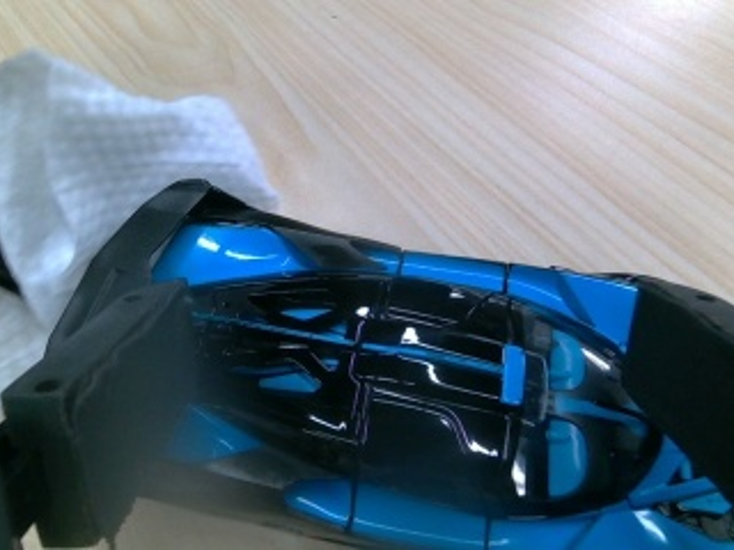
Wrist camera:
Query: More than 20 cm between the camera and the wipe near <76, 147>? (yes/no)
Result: no
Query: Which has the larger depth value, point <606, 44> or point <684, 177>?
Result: Looks like point <606, 44>.
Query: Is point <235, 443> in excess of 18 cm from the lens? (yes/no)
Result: no
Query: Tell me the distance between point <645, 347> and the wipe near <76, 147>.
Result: I'd say 11.8 cm.
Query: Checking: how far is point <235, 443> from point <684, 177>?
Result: That's roughly 15.7 cm.
